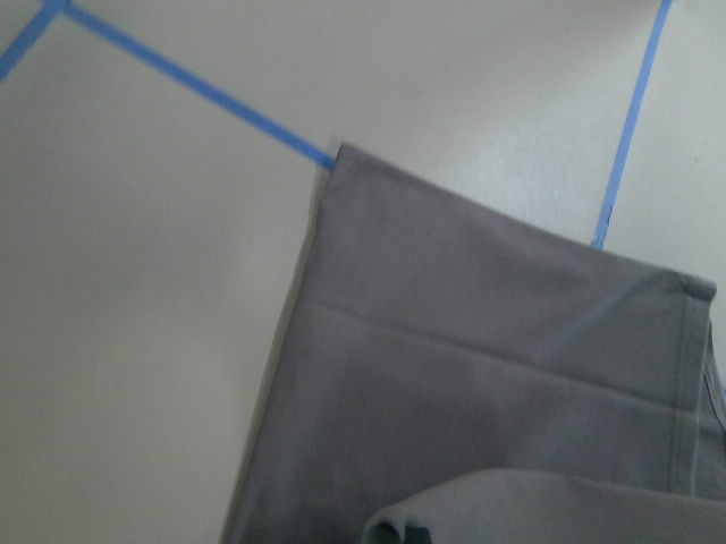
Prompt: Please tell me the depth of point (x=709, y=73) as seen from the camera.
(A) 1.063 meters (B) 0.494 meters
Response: B

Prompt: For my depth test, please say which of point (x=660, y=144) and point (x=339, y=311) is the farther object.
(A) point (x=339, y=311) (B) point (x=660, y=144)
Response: B

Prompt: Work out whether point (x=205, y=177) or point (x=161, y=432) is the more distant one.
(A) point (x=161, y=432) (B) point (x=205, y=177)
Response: B

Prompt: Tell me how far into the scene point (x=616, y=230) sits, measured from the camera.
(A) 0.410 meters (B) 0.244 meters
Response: A

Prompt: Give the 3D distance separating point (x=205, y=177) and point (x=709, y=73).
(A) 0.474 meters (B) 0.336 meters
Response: A

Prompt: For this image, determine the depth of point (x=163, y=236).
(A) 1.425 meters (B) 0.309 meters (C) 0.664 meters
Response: B

